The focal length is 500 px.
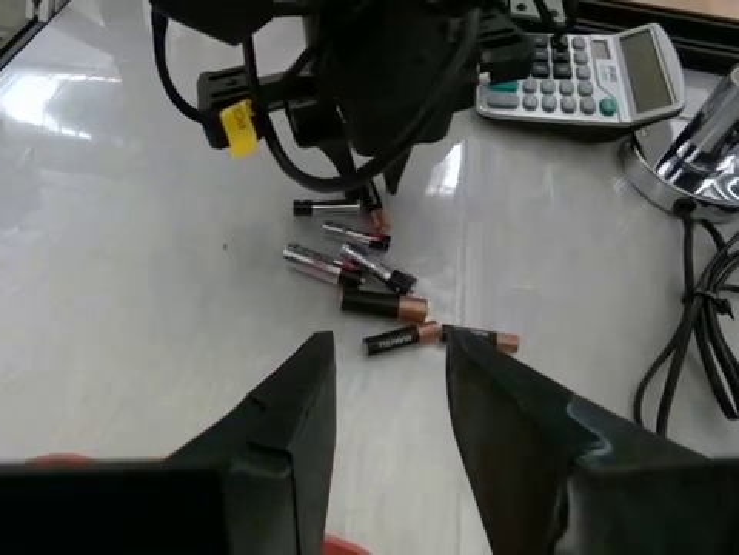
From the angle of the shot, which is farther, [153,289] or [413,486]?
[153,289]

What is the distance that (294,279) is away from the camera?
292mm

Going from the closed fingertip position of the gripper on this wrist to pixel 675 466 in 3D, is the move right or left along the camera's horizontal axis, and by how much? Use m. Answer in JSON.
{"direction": "right", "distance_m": 0.022}

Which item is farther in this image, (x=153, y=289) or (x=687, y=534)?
(x=153, y=289)

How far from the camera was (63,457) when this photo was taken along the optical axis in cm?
22.2

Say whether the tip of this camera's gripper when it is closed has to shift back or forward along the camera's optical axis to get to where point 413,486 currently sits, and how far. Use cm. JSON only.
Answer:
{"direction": "forward", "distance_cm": 12.6}

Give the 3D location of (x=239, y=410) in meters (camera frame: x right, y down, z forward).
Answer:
(-0.019, 0.019, 0.071)

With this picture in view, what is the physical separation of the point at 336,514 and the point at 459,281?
0.15m

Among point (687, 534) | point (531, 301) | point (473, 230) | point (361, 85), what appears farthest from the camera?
point (473, 230)

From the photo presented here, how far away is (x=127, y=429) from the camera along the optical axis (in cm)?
23.2

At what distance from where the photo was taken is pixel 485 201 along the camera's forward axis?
1.135 ft

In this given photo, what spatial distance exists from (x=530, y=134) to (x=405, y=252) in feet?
0.52

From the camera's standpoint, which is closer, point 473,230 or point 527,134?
point 473,230

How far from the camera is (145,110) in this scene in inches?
14.16

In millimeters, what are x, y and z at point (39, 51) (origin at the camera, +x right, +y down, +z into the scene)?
(-264, -181, 386)

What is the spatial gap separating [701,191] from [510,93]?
0.494ft

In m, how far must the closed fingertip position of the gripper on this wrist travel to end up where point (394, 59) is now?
0.14

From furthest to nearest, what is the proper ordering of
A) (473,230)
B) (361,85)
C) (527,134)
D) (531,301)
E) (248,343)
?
(527,134)
(473,230)
(531,301)
(248,343)
(361,85)

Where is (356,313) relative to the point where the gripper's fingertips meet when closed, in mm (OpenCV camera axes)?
(-12, 2, 174)

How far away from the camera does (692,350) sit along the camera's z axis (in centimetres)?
29.4

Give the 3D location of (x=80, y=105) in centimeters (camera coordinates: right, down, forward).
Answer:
(-21.1, -12.6, 35.5)

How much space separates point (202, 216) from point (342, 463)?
172 mm

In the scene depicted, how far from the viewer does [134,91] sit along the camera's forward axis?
1.216 ft

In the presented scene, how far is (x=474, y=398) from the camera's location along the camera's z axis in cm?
8.8

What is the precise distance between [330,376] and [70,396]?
206mm

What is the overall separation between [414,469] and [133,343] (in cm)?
15.7

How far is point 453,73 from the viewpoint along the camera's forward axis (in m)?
0.20
